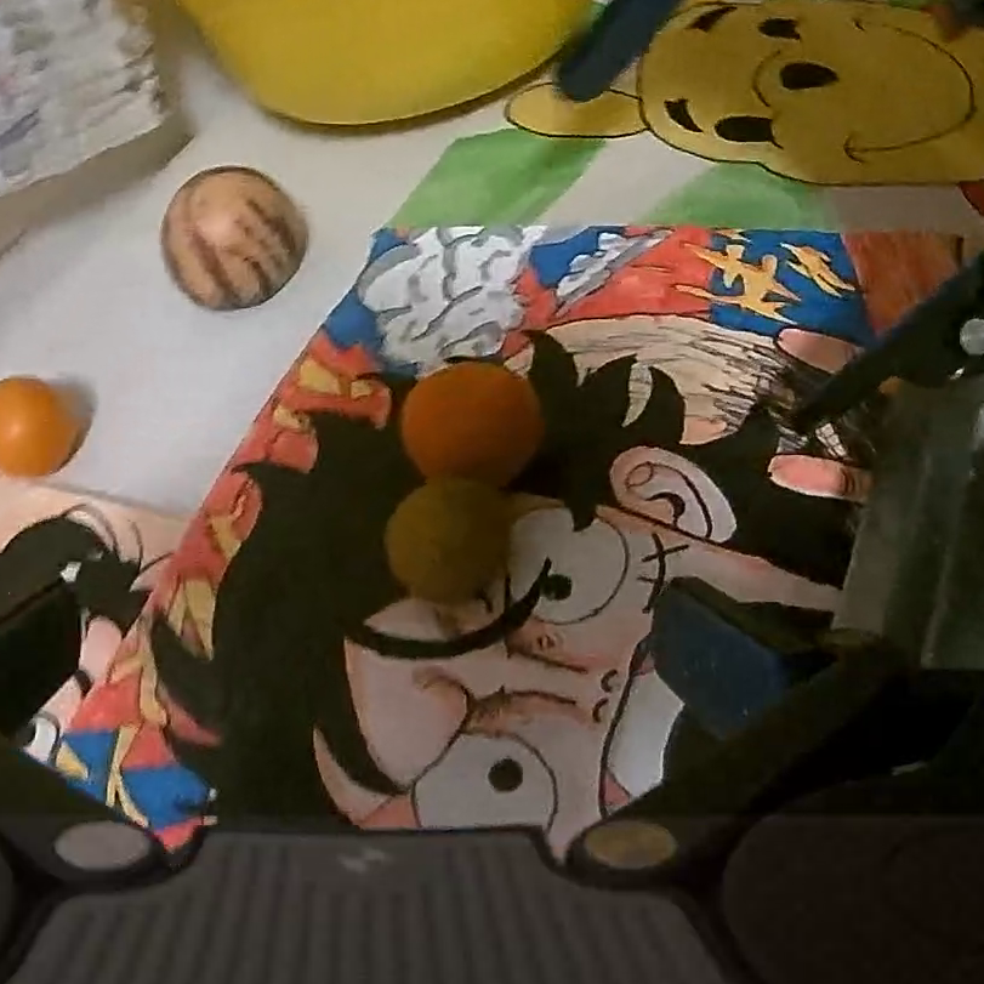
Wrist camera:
If the small orange fruit at pixel (24, 426) tows the orange round fruit at pixel (470, 420) behind it, which way is the pair heading in the image, left or right?
left
From the camera's spot, on which side of the striped tan fruit at pixel (233, 242) should I tell someone to look for the orange round fruit at pixel (470, 420), right or left?
right
Scanning this photo from bottom to top, which do you reach first, the orange round fruit at pixel (470, 420) or the striped tan fruit at pixel (233, 242)?
the orange round fruit
